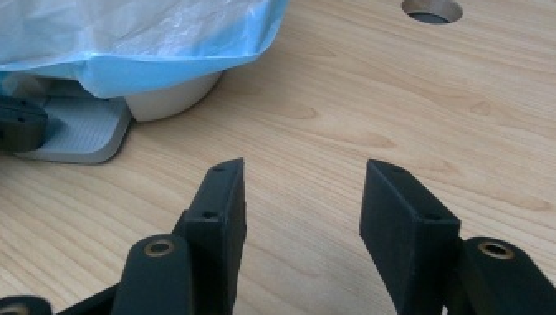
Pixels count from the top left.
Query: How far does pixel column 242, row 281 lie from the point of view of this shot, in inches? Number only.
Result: 6.3
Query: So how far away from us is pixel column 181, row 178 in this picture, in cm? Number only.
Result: 19.8
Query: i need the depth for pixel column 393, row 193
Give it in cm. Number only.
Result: 8.6
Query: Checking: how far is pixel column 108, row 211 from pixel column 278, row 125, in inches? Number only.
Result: 4.3
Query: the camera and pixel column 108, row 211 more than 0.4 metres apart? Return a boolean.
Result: false
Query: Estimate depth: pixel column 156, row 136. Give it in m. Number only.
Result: 0.219
